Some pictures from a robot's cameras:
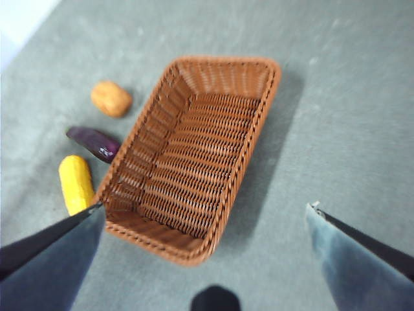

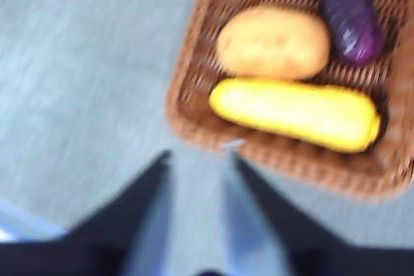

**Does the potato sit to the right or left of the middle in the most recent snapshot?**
Right

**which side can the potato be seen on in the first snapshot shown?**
Left

